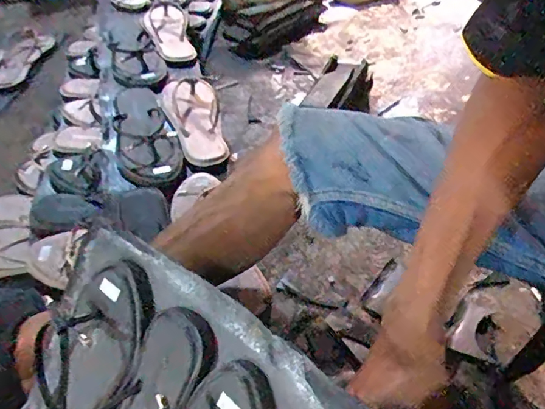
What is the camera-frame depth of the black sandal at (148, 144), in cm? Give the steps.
Opposite edges: (143, 88), (152, 187)
Physical span parallel to the image plane ≈ 16.0 cm
Span in pixels = √((152 - 143)² + (187 - 88)²) = 99 px
Focal length ≈ 450 px
Distance = focal length · physical span / span in pixels = 450 · 16.0 / 99 = 72.7 cm
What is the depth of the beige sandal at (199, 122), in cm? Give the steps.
Opposite edges: (184, 77), (206, 167)
Physical span parallel to the image plane ≈ 15.5 cm
Span in pixels = √((206 - 184)² + (167 - 77)²) = 93 px
Distance = focal length · physical span / span in pixels = 450 · 15.5 / 93 = 75.0 cm
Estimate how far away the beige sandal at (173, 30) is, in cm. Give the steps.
Opposite edges: (160, 4), (178, 63)
Physical span parallel to the image plane ≈ 12.6 cm
Span in pixels = √((178 - 160)² + (63 - 4)²) = 62 px
Distance = focal length · physical span / span in pixels = 450 · 12.6 / 62 = 91.5 cm
